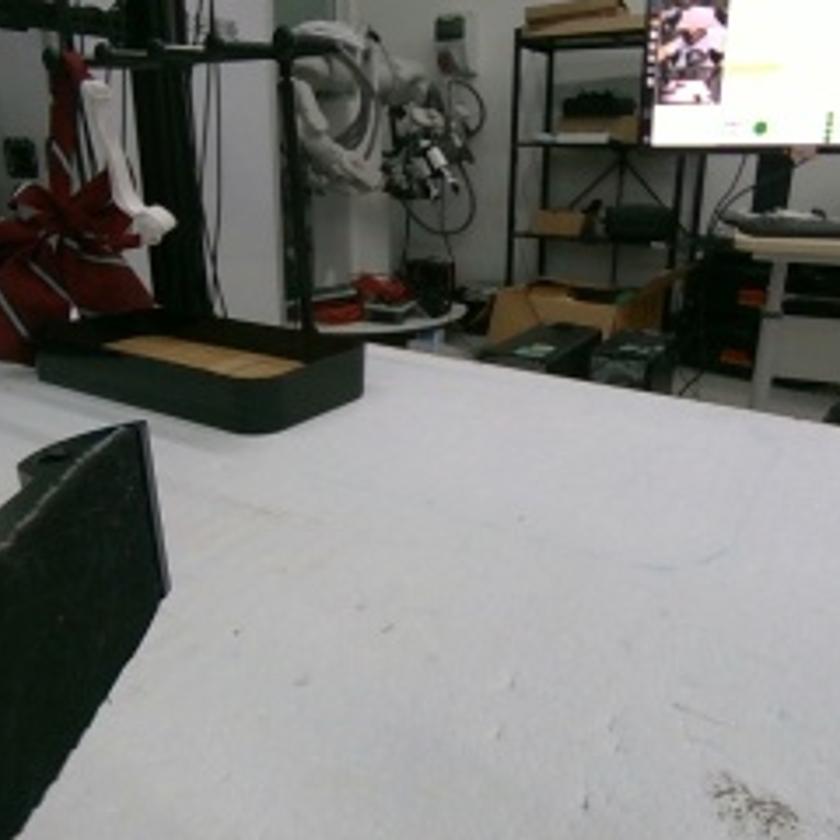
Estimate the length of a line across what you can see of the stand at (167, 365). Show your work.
True size ≈ 19.8 cm
Opposite edges: (36, 346), (361, 394)
Size in the image = sqrt((361 - 36)^2 + (394 - 346)^2) = 329 px
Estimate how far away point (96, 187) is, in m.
0.460
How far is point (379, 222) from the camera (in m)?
3.265
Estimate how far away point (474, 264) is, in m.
3.512
